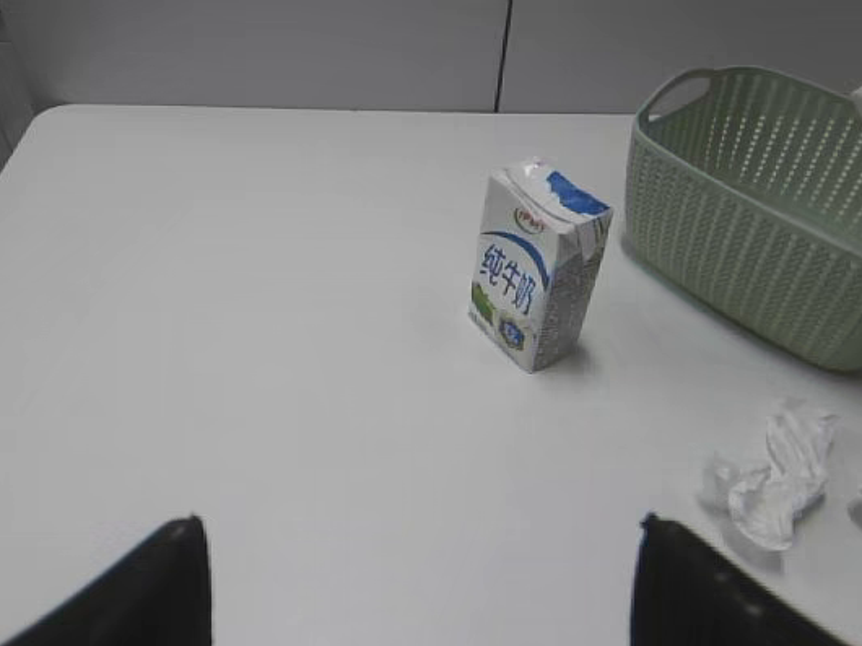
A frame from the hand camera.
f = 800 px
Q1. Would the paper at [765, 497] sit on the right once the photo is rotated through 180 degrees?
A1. No.

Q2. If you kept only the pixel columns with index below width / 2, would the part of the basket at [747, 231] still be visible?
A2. No.

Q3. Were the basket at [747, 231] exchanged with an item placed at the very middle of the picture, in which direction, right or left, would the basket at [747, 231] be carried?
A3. Left.

